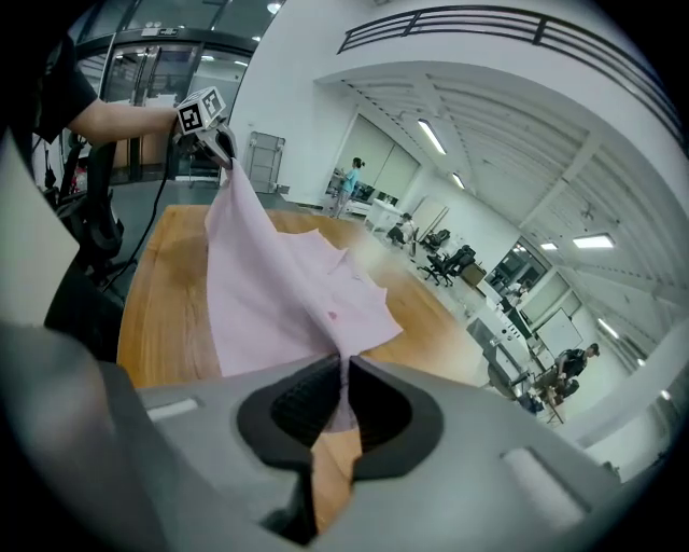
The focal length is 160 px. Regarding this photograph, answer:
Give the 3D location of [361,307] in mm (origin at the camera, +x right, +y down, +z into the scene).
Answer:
(42, 86, 439)

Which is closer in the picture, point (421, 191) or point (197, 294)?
point (197, 294)

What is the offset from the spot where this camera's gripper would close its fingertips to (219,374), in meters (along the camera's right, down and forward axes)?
(-0.193, 0.102, 0.087)

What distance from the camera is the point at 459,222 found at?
5.16 m

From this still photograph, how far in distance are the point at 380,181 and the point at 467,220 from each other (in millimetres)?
3465

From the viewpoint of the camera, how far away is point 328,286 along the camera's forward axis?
0.45 m

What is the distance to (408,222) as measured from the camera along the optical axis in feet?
13.17

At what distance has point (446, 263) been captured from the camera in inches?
132.45

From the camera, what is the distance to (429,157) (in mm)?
4493

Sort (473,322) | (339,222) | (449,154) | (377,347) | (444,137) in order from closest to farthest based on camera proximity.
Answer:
(377,347) → (339,222) → (473,322) → (444,137) → (449,154)

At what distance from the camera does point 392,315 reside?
478 mm

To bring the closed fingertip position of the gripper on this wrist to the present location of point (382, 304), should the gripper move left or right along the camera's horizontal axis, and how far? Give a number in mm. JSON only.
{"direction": "right", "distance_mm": 120}

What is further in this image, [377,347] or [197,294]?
[377,347]

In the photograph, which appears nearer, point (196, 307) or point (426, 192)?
point (196, 307)

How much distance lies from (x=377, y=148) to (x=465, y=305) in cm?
489.6

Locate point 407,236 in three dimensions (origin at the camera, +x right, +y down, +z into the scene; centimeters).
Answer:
(165.9, -107.4, 416.1)

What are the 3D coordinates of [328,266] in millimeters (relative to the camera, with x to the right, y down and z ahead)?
(-55, -31, 515)

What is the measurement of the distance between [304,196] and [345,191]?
3.293ft

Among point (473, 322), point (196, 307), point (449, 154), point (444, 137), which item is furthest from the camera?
point (449, 154)

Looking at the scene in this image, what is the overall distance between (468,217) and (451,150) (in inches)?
114.79

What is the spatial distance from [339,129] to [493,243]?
588.9cm

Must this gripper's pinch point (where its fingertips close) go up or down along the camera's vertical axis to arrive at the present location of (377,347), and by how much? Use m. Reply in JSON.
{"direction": "down", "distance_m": 0.117}

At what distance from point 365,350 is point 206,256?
0.46 meters

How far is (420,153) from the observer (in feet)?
14.38

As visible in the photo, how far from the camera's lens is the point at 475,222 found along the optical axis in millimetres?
4759

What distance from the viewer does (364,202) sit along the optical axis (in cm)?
512.8

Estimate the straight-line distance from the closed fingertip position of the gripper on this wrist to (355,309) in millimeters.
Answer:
322
